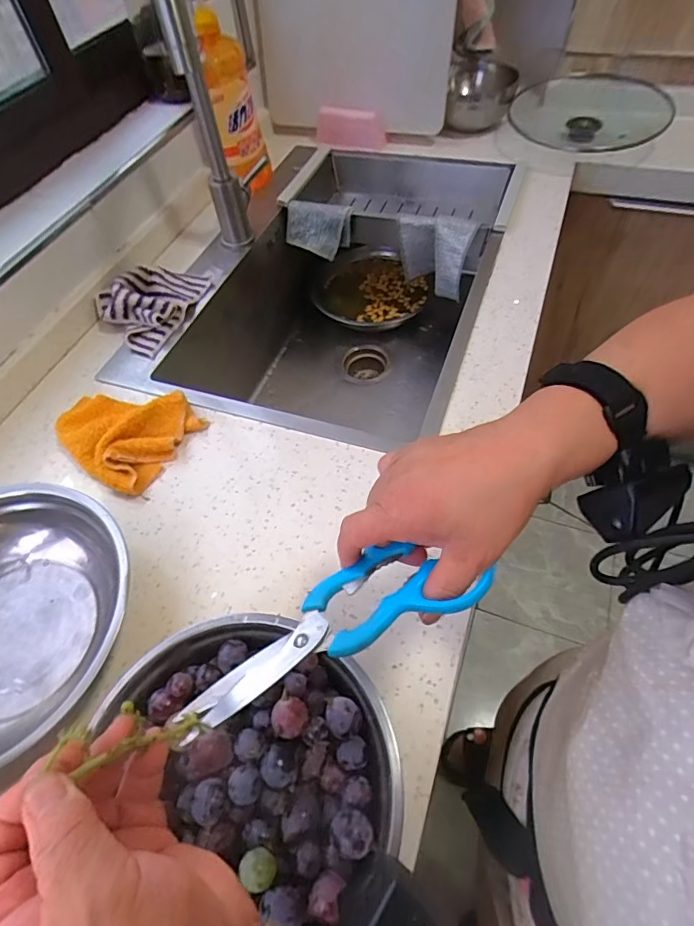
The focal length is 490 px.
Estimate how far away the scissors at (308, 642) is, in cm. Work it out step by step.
Edges: (169, 722), (495, 569)
True span across the line of sight ≈ 21.1 cm
Apparent span = √((495 - 169)² + (722 - 569)²) = 360 px
Distance = focal length · true span / apparent span = 490 · 21.1 / 360 = 28.7 cm
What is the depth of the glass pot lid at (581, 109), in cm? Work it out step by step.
Edges: (507, 114), (676, 114)
True span across the line of sight ≈ 31.6 cm
Apparent span = 676 - 507 = 169 px
Distance = focal length · true span / apparent span = 490 · 31.6 / 169 = 91.6 cm
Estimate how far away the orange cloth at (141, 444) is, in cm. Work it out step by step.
Edges: (179, 391), (93, 479)
True span across the line of sight ≈ 14.1 cm
Apparent span = √((179 - 93)² + (479 - 391)²) = 123 px
Distance = focal length · true span / apparent span = 490 · 14.1 / 123 = 56.2 cm
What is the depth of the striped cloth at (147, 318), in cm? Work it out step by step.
Edges: (208, 275), (138, 354)
True span across the line of sight ≈ 14.8 cm
Apparent span = √((208 - 138)² + (354 - 275)²) = 106 px
Distance = focal length · true span / apparent span = 490 · 14.8 / 106 = 68.4 cm
